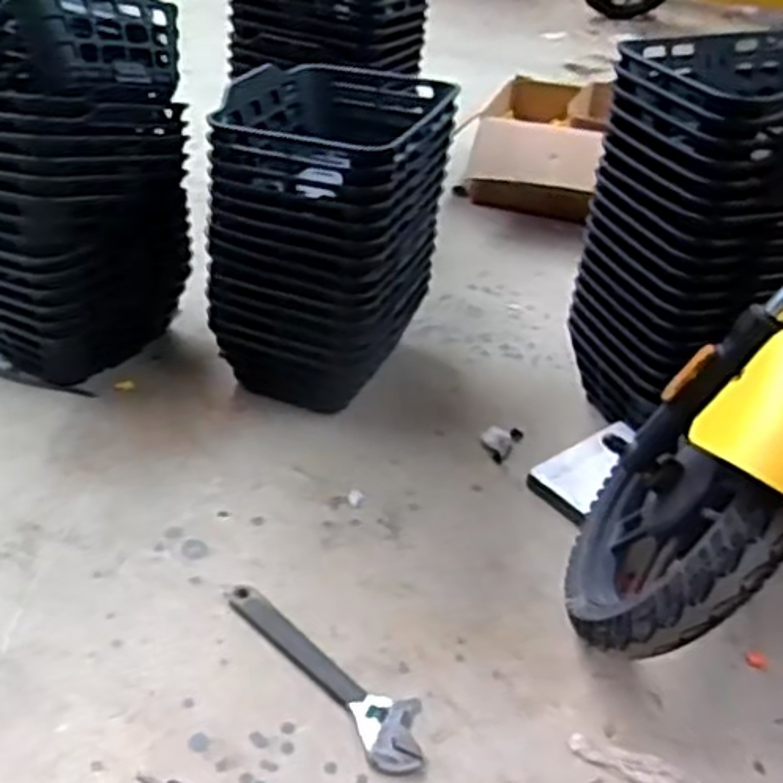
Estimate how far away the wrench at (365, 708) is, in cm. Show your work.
Edges: (249, 585), (412, 772)
Real span across the line of sight ≈ 27.4 cm
Span in pixels = √((412 − 249)² + (772 − 585)²) = 248 px
Focal length ≈ 910 px
Distance from the camera = focal length × real span / span in pixels = 910 × 27.4 / 248 = 100.5 cm
